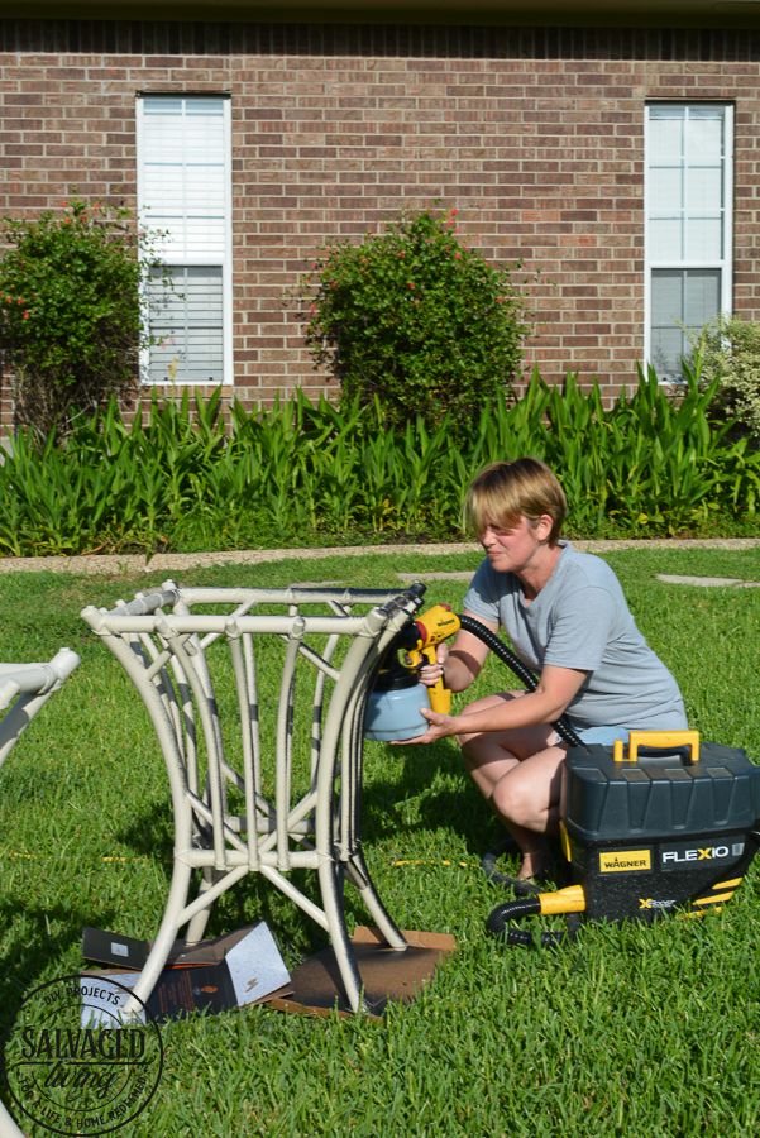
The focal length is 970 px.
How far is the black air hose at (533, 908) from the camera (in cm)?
231.6
